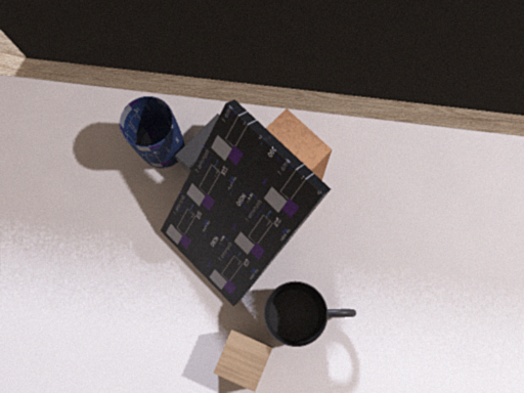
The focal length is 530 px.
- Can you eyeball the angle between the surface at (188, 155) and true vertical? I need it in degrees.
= 90
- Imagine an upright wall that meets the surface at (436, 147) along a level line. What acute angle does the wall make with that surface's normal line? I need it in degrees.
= 0
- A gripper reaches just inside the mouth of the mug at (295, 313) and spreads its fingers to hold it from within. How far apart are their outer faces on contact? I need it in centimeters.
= 7.4
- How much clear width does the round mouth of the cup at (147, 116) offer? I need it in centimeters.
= 6.6
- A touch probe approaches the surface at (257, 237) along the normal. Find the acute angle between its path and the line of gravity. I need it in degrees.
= 51
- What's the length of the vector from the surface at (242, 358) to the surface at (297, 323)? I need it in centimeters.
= 9.5
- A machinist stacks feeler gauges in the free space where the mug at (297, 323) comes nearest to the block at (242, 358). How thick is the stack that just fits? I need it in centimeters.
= 1.1
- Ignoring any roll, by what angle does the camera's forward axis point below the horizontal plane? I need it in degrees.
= 76
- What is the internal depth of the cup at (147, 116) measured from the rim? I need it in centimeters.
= 9.1
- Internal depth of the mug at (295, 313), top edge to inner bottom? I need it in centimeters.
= 7.1
